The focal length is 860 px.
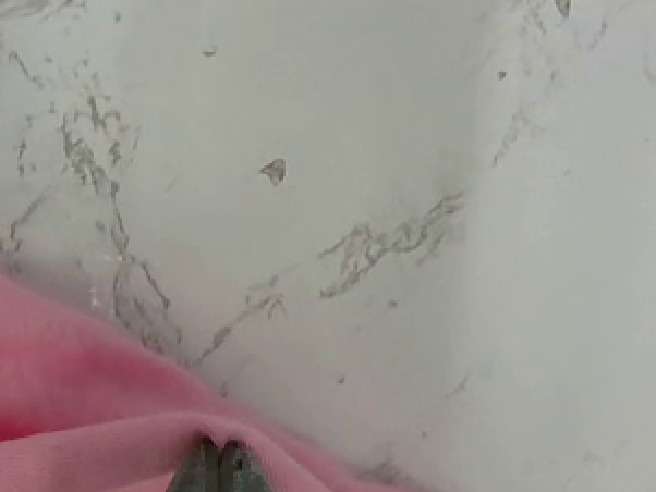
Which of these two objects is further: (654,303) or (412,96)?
(654,303)

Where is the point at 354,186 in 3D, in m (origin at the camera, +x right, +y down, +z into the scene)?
(0.005, -0.013, 0.192)

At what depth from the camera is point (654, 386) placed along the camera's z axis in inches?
9.13

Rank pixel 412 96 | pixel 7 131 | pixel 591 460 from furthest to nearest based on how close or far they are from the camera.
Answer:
pixel 591 460 > pixel 412 96 > pixel 7 131

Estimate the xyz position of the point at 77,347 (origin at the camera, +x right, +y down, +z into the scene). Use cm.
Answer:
(-5.0, 2.0, 16.5)

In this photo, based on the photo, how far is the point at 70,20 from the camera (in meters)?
0.17

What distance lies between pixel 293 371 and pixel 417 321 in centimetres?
3.2

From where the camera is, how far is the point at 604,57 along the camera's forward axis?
215mm

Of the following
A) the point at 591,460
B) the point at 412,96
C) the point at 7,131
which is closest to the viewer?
the point at 7,131

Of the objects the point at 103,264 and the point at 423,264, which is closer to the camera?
the point at 103,264

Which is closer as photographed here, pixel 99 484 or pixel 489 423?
pixel 99 484

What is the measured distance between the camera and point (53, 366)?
0.17m

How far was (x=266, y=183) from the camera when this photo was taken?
7.24 inches

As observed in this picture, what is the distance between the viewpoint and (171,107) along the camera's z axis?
0.17m

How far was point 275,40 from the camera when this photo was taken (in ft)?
0.60

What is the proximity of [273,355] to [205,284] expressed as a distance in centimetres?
2.3

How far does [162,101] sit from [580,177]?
4.08 inches

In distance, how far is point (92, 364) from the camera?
16.9 centimetres

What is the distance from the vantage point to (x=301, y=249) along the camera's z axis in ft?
0.62

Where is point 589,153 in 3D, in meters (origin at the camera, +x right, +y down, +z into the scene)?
(0.062, -0.021, 0.216)

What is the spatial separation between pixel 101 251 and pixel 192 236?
0.064ft

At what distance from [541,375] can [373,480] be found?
0.05 m

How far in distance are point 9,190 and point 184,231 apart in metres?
0.04
